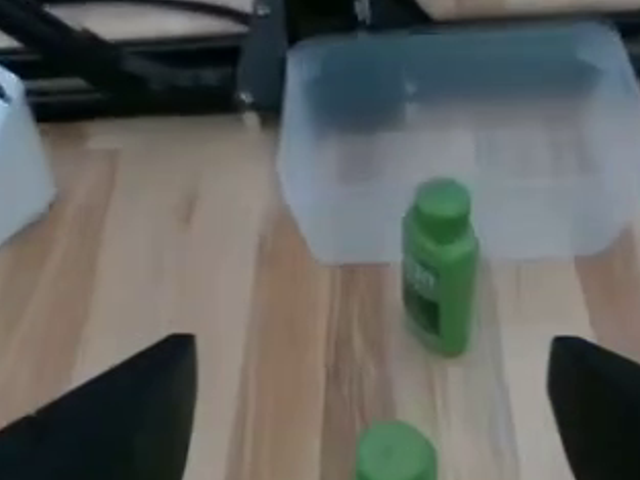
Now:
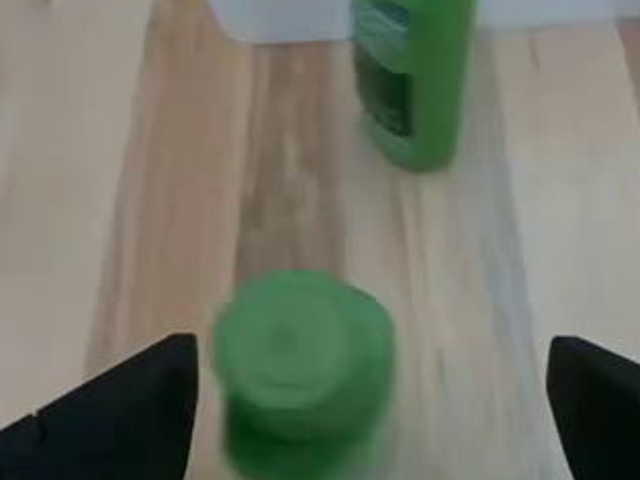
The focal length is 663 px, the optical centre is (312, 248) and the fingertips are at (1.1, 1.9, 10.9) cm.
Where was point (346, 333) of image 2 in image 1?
[416, 449]
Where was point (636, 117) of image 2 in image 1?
[587, 319]
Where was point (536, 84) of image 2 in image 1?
[521, 297]
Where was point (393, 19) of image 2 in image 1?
[429, 273]
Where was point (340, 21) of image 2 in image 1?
[390, 252]
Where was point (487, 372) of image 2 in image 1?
out of view
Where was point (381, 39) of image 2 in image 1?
[421, 282]
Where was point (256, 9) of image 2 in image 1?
[336, 244]
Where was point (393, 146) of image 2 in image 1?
[427, 339]
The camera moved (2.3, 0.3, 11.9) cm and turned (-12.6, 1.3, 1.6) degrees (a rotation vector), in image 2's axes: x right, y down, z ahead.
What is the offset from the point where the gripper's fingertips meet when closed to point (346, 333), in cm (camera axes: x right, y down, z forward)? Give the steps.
Same point in image 1: (416, 449)
Lens distortion: small
Corrected for the turn = (416, 449) rotated by (12.6, -1.3, -1.6) degrees = (400, 294)
Disparity in x = 400 − 346 = 54 px
Pixels from centre = 400 − 312 = 88 px
Depth = (focal length × move right − pixels from centre × move ahead) ÷ disparity = (663 × 2.3 − 88 × 11.9) ÷ 54 = (1524.9 − 1047.2) ÷ 54 = 477.7 ÷ 54 = 8.8 cm
Right of the camera = (x − centre x) × depth ÷ focal length = (346 − 312) × 8.8 ÷ 663 = 0.5 cm
Down from the camera = (y − centre y) × depth ÷ focal length = (333 − 248) × 8.8 ÷ 663 = 1.1 cm
From the fingertips = (right, down, depth) − fingertips = (0.5, 1.1, 8.8) − (1.1, 1.9, 10.9) = (-0.6, -0.8, -2.1) cm
Would the fingertips close on that exact spot? maybe
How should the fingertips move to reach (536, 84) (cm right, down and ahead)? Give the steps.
Same point in image 1: (521, 297)
Lens distortion: small
Corrected for the turn = (521, 297) rotated by (12.6, -1.3, -1.6) degrees = (506, 145)
Disparity in y = 145 − 84 = 61 px
Pixels from centre = 145 − 248 = -103 px
Depth = (focal length × move down − pixels from centre × move ahead) ÷ disparity = (663 × 0.3 − (-103) × 11.9) ÷ 61 = (198.9 − (-1225.7)) ÷ 61 = 1424.6 ÷ 61 = 23.4 cm
Right of the camera = (x − centre x) × depth ÷ focal length = (536 − 312) × 23.4 ÷ 663 = 7.9 cm
Down from the camera = (y − centre y) × depth ÷ focal length = (84 − 248) × 23.4 ÷ 663 = -5.8 cm
From the fingertips = (right, down, depth) − fingertips = (7.9, -5.8, 23.4) − (1.1, 1.9, 10.9) = (6.8, -7.7, 12.5) cm
Would the fingertips close on that exact spot? no
